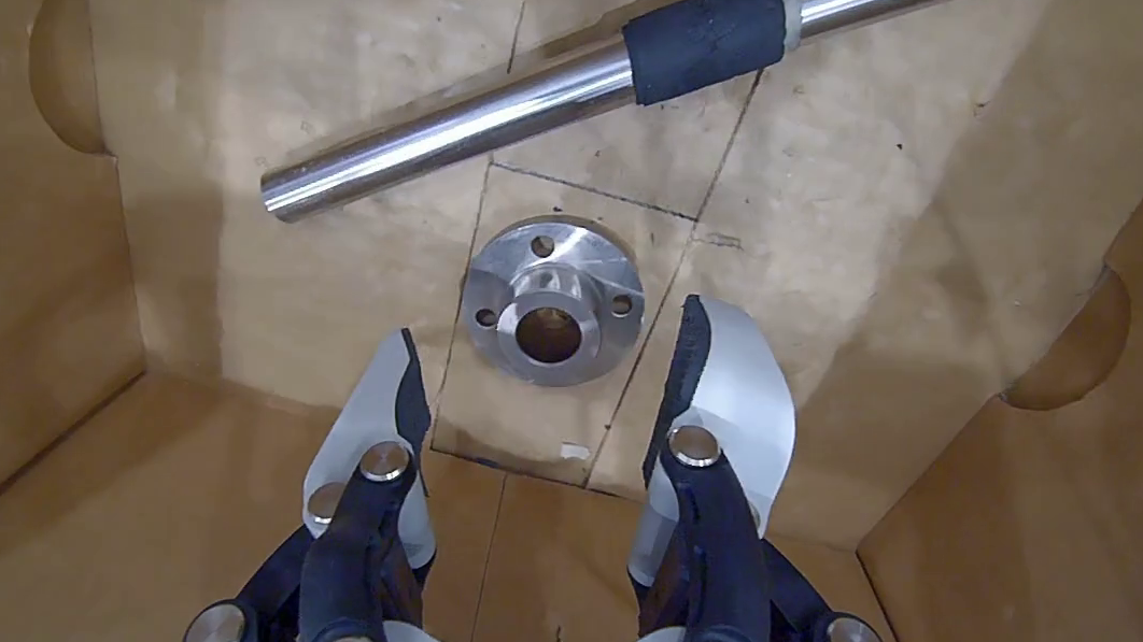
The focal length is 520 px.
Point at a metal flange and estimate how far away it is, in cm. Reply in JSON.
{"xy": [552, 303], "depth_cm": 14.8}
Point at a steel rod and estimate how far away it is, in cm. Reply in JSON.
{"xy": [496, 111], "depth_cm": 12.1}
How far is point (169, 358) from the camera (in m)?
0.18
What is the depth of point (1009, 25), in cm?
11.1
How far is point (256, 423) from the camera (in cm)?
18.0
